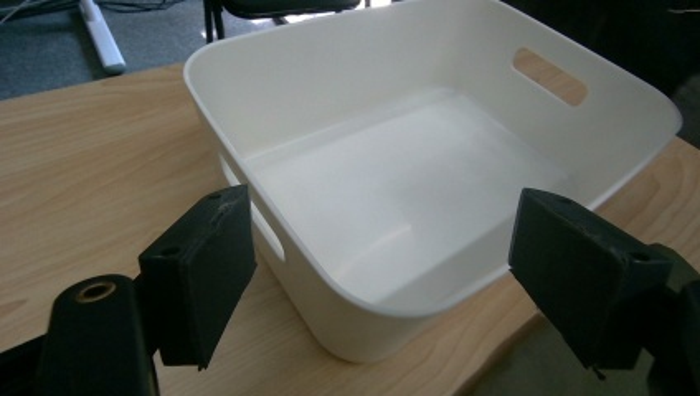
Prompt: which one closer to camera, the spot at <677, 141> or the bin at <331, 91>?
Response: It looks like the bin at <331, 91> is nearer.

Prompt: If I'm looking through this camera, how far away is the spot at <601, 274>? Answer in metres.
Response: Roughly 0.070 m.

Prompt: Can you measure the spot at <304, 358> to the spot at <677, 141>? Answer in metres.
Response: That's roughly 0.442 m.

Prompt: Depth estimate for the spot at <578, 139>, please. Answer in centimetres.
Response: Looks like 29.4 cm.

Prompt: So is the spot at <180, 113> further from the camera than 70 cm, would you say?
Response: No

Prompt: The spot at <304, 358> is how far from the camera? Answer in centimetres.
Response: 19.9 cm, roughly.

